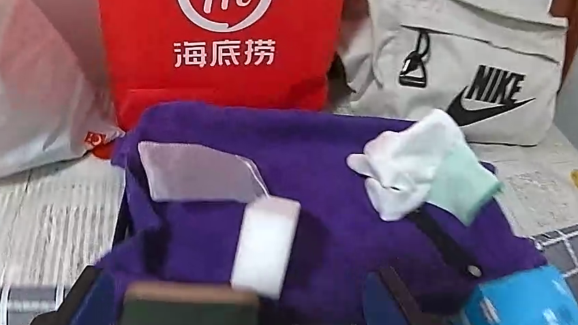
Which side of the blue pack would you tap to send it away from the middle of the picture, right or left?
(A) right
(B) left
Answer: (B) left
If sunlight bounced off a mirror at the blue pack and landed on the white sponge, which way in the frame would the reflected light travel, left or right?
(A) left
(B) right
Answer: (A) left
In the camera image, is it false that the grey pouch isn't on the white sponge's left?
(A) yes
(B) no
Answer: (B) no
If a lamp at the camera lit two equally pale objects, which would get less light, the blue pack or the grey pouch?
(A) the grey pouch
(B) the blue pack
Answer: (A) the grey pouch
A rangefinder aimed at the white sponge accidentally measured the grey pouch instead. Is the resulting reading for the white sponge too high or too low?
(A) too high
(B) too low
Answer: (A) too high
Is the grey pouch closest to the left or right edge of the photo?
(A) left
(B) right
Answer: (B) right
